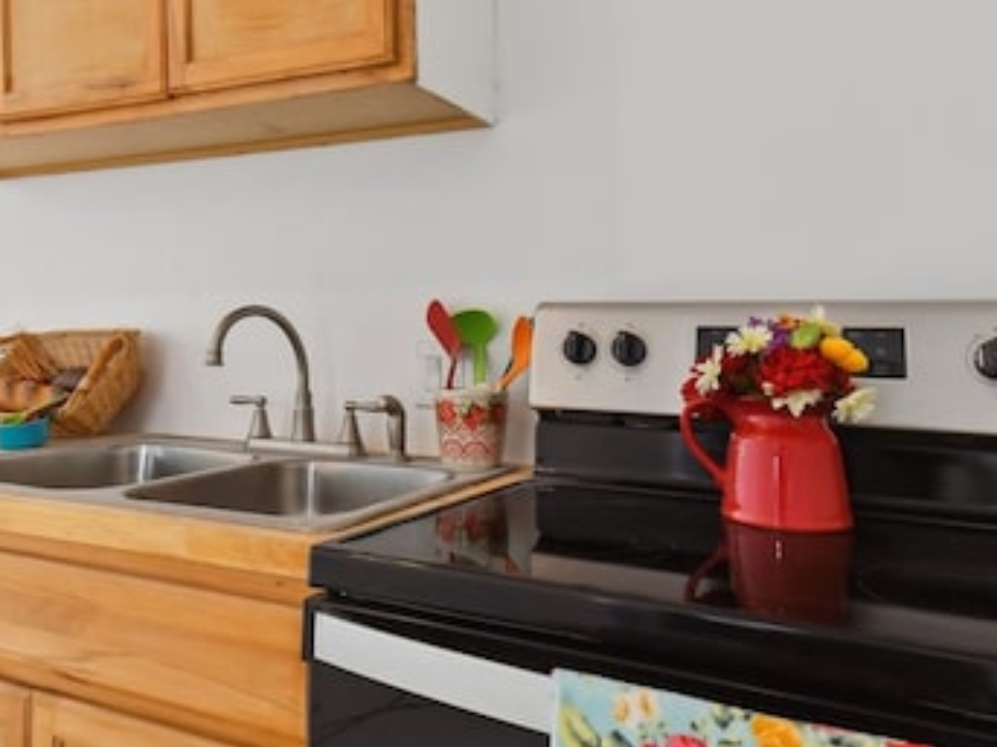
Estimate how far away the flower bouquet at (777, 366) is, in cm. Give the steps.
Edge pixels: (681, 385), (874, 399)
Actual size ≈ 21.1 cm
Size in pixels = √((874 - 681)² + (399 - 385)²) = 194 px
Focal length ≈ 870 px
Depth = focal length × actual size / size in pixels = 870 × 21.1 / 194 = 94.6 cm
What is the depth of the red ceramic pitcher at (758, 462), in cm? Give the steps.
Edge pixels: (684, 444), (840, 444)
Actual size ≈ 17.2 cm
Size in pixels = 840 - 684 = 156 px
Depth = focal length × actual size / size in pixels = 870 × 17.2 / 156 = 95.9 cm
